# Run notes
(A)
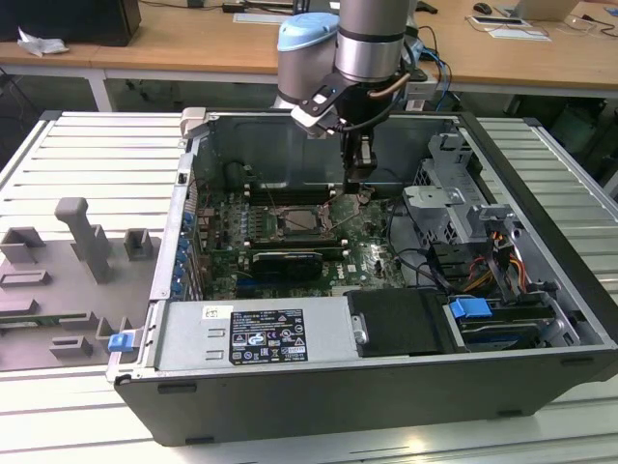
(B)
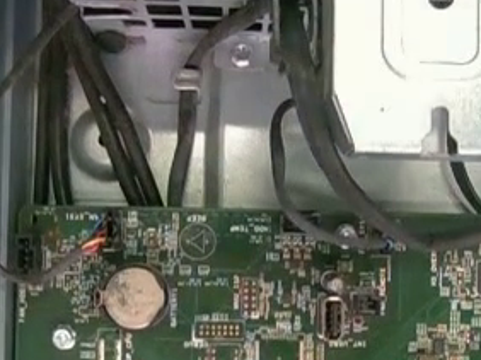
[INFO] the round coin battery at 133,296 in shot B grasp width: 2.2 centimeters
